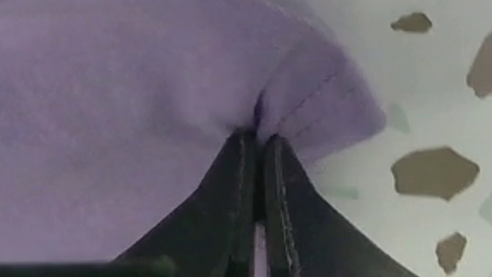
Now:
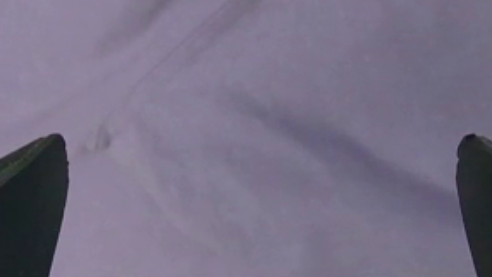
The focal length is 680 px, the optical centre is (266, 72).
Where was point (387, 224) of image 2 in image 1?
hidden
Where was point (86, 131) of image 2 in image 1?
out of view
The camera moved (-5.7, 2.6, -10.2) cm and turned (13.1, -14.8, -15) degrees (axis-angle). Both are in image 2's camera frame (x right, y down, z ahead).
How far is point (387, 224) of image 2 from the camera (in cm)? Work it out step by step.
Match in image 1: hidden, so can't triangulate
Estimated depth ≈ 27.0 cm
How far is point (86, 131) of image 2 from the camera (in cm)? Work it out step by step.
Match in image 1: out of view, so can't triangulate
Estimated depth ≈ 30.6 cm
